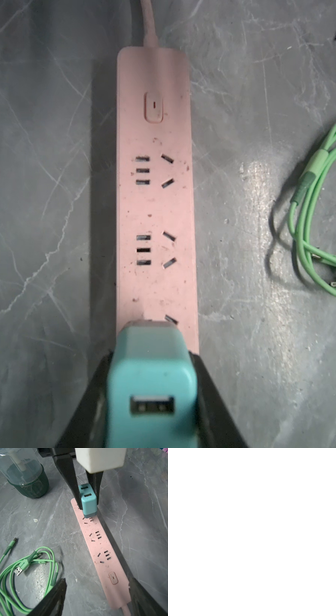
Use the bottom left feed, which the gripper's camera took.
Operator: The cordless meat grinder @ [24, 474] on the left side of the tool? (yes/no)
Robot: Yes
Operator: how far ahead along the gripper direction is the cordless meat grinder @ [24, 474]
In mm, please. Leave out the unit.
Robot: 182
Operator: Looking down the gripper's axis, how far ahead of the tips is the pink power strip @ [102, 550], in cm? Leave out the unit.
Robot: 7.9
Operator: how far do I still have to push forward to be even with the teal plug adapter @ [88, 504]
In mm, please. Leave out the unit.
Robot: 94
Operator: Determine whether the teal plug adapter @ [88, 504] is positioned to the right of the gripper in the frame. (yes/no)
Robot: No
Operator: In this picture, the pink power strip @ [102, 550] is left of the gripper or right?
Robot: right
